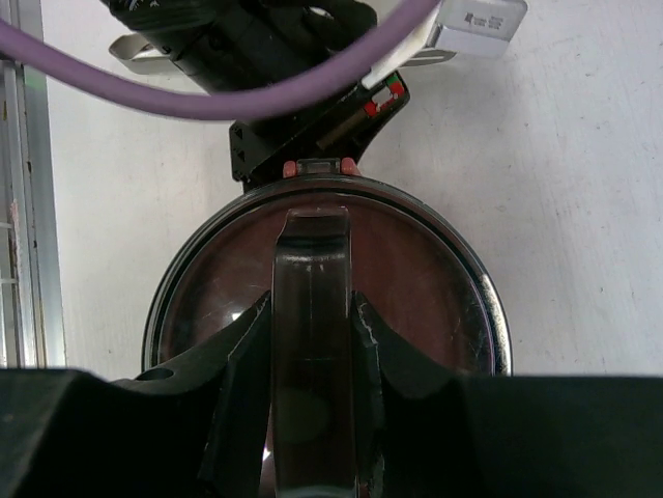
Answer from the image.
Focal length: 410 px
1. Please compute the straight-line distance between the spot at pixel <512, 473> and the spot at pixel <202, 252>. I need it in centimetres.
~14.8 cm
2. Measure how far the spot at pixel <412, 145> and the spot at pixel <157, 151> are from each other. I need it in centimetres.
About 20.5 cm.
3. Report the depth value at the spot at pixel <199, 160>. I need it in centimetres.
Estimated at 32.6 cm.
